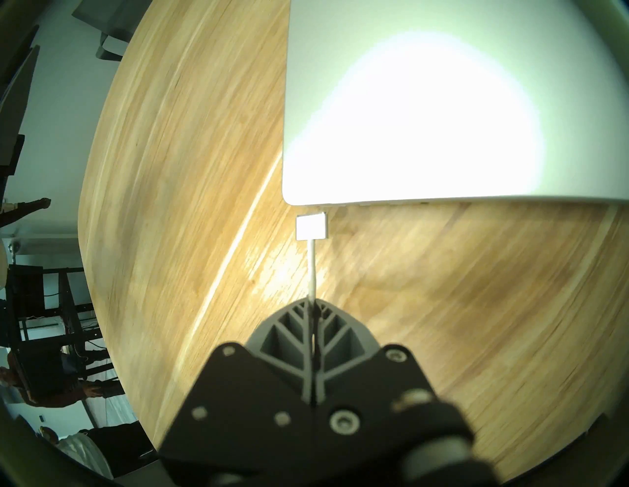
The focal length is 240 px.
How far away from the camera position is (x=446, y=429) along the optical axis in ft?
0.14

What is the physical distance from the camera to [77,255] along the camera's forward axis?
1482 millimetres

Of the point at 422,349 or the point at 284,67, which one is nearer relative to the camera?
the point at 422,349

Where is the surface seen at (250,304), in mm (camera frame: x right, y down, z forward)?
(-44, 48, 171)

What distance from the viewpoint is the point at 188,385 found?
0.712 feet

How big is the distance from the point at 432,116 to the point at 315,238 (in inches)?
2.98

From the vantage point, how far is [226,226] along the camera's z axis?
18.3 centimetres

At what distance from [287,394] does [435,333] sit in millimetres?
84

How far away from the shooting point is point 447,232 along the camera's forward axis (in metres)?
0.11

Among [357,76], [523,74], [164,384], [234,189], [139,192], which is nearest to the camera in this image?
[523,74]

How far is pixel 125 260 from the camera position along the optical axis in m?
0.29

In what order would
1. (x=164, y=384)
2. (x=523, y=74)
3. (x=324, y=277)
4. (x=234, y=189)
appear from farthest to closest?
(x=164, y=384), (x=234, y=189), (x=324, y=277), (x=523, y=74)

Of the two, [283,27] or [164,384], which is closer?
[283,27]

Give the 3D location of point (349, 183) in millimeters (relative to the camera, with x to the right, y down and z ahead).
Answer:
(18, -26, 114)

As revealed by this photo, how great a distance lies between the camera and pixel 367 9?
10.7cm

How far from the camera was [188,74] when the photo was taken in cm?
21.9

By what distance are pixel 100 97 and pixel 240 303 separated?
5.753 ft

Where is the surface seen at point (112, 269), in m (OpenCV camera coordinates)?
(-0.299, 0.046, 0.322)

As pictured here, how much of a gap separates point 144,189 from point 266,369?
0.28 meters

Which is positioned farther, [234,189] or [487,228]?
[234,189]

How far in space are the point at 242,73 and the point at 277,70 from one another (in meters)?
0.04

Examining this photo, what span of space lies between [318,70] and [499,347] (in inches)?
6.52

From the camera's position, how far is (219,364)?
68 millimetres
